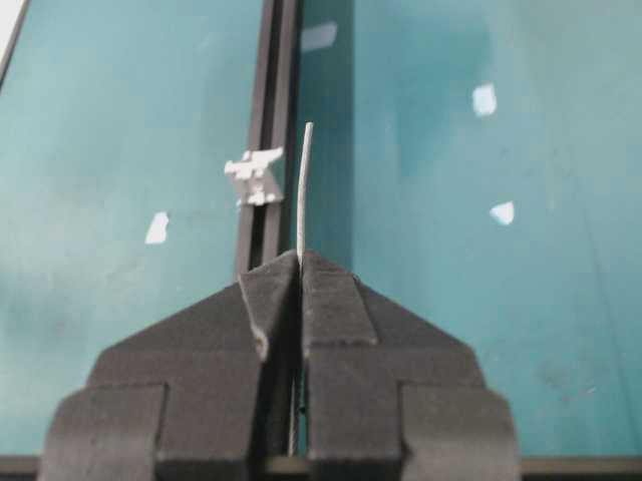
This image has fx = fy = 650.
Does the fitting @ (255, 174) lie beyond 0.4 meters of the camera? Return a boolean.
False
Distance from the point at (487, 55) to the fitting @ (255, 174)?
That's roughly 16.7 centimeters.
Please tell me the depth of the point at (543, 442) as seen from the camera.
It's roughly 26.1 centimeters from the lens.
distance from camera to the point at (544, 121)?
Estimated at 33.7 centimeters.
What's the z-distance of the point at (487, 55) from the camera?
Estimated at 36.7 centimeters.
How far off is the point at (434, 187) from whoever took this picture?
33.1 centimeters or so.
